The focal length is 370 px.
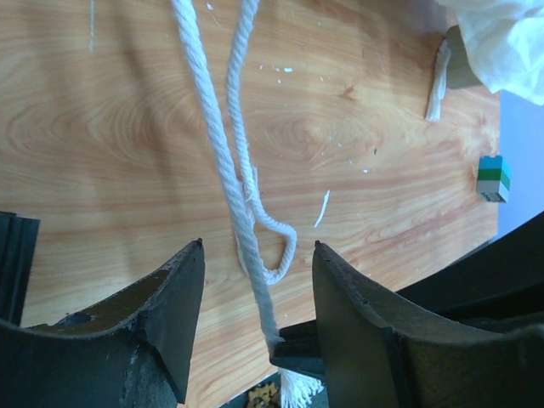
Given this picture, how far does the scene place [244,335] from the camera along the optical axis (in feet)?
0.770

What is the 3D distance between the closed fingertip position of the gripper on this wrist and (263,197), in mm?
96

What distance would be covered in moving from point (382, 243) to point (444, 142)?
0.651ft

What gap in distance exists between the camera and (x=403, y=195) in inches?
15.56

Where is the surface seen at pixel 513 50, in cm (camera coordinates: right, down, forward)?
(17.4, -11.1, 26.8)

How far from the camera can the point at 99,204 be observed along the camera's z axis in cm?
16.5

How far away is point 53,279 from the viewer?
6.01 inches

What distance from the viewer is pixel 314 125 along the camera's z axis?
27.8cm

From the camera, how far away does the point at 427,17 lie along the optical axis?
1.381ft

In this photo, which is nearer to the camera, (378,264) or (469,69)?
(378,264)

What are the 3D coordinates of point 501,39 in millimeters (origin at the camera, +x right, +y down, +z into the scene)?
(165, -118, 267)

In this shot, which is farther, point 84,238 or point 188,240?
point 188,240

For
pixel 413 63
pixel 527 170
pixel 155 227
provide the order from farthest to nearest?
pixel 527 170 → pixel 413 63 → pixel 155 227

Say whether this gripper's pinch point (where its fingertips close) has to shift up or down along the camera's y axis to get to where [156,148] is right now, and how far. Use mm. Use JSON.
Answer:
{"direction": "up", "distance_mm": 47}

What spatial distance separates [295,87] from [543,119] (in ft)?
2.063

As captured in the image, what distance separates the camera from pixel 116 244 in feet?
0.564

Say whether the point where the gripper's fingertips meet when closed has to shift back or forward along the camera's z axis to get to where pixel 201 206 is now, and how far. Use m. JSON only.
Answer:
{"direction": "forward", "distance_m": 0.058}

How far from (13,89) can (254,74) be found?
0.134 m

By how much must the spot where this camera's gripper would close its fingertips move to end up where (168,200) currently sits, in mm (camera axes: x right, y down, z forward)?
(-49, -21, 42)

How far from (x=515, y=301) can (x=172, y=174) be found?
15.7 centimetres

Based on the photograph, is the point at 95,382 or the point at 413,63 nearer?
the point at 95,382

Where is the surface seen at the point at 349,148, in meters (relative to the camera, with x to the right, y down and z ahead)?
(0.066, -0.047, 0.315)

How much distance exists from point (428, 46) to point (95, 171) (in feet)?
1.333

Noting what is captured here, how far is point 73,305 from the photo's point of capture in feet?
0.521

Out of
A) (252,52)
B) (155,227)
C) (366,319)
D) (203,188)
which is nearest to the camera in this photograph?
(366,319)

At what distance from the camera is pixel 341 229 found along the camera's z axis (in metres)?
0.312

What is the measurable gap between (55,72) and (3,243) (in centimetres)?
7.9
